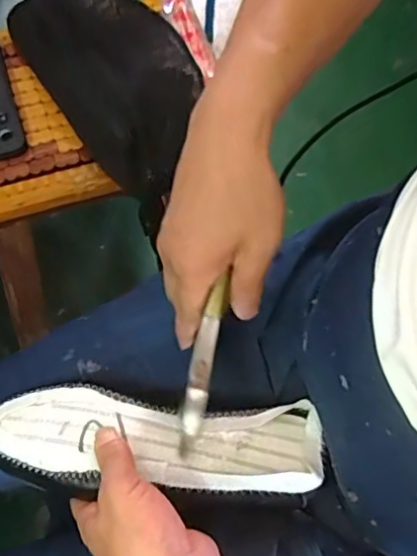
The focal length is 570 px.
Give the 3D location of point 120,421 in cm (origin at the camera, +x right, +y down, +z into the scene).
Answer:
(-6.5, 10.5, 40.2)

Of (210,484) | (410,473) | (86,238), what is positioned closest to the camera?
(410,473)

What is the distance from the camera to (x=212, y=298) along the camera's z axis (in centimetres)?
38.5

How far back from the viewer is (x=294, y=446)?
0.405 meters

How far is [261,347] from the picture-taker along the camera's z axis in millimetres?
454

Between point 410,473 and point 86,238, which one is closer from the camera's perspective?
point 410,473

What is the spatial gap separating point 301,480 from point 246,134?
22.3cm

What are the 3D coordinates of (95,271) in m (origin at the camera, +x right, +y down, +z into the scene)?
(-0.239, -0.012, 1.179)

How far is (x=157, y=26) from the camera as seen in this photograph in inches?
26.05

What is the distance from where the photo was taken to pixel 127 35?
65.4 cm

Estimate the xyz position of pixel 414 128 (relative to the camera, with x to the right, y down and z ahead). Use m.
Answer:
(0.266, -0.191, 0.836)

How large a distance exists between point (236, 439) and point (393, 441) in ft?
0.383

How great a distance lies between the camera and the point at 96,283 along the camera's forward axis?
119.0 cm

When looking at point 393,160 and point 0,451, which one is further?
point 393,160

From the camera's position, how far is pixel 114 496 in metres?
0.328

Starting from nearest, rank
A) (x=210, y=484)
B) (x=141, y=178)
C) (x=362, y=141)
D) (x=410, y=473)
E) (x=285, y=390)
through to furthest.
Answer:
(x=410, y=473) < (x=210, y=484) < (x=285, y=390) < (x=141, y=178) < (x=362, y=141)

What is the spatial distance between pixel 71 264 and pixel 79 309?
0.104 meters

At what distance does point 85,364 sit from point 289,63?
10.05 inches

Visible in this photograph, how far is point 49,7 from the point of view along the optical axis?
2.187 feet

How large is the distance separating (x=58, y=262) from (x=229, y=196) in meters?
0.837

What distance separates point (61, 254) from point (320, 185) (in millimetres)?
526

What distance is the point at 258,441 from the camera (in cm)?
40.4

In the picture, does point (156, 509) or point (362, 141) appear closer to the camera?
point (156, 509)
